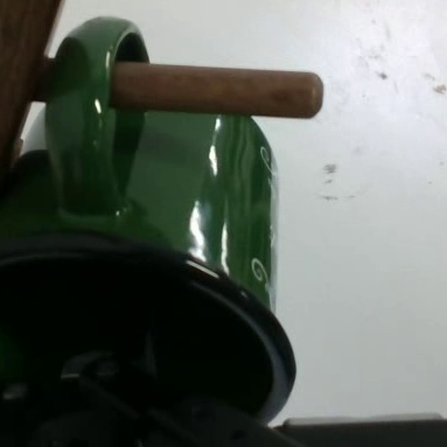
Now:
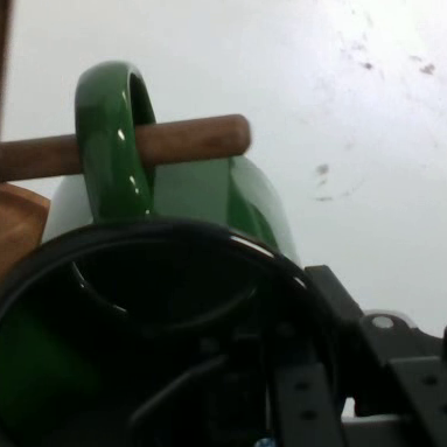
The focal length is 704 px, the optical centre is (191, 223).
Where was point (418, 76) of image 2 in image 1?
[430, 94]
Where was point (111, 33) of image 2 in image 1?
[133, 1]
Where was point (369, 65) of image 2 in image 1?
[384, 76]
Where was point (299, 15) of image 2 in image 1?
[320, 16]
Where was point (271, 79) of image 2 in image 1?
hidden
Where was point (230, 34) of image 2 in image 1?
[251, 23]
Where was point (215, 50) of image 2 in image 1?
[235, 36]
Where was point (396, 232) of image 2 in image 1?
[396, 243]
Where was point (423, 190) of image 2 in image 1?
[425, 206]
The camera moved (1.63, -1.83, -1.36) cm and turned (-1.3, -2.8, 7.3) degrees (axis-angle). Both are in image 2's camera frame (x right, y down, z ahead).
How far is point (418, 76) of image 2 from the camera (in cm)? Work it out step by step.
Same point in image 1: (430, 94)
Lens distortion: small
Without the rotation = (430, 94) rotated by (1.3, 2.8, -7.3) degrees = (450, 43)
Disparity in y = 43 - 76 = -33 px
Pixels from centre = 43 - 223 = -180 px
Depth = (focal length * move down - pixels from centre * move ahead) / disparity = (704 * (-1.83) - (-180) * (-1.36)) / (-33) = (-1288.32 - 244.8) / (-33) = -1533.12 / (-33) = 46.5 cm
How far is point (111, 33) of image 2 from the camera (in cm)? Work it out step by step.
Same point in image 1: (133, 1)
Lens distortion: small
Without the rotation = (133, 1) rotated by (1.3, 2.8, -7.3) degrees = (138, -9)
Disparity in y = -9 - 33 = -42 px
Pixels from centre = -9 - 223 = -232 px
Depth = (focal length * move down - pixels from centre * move ahead) / disparity = (704 * (-1.83) - (-232) * (-1.36)) / (-42) = (-1288.32 - 315.52) / (-42) = -1603.84 / (-42) = 38.2 cm
